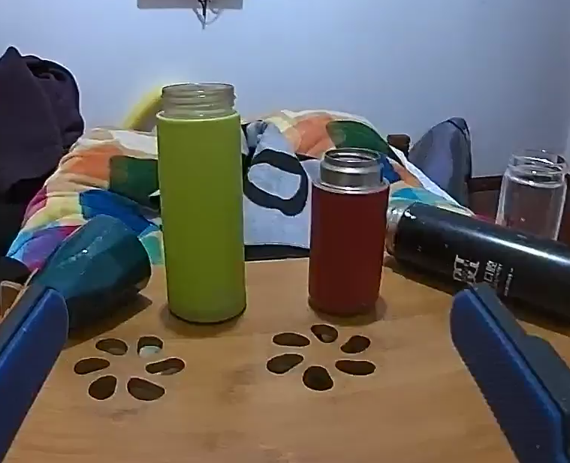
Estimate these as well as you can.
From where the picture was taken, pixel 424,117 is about 2.03 m away.
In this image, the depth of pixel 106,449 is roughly 0.23 m.
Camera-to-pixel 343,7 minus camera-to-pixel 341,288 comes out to 1.37 m.
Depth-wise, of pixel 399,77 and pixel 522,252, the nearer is pixel 522,252.
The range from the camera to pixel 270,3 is 1.67 m.
